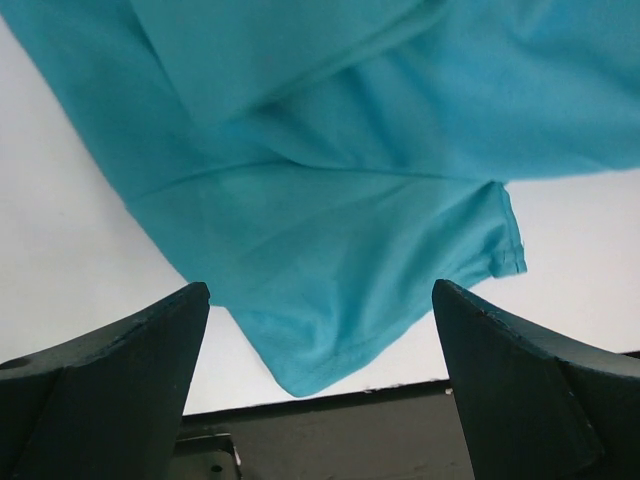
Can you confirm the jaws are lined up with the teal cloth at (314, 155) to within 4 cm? yes
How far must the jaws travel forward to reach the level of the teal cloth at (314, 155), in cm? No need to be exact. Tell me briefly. Approx. 6 cm.
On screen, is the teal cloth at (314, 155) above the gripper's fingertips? Yes.
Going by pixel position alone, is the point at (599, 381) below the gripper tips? Yes.
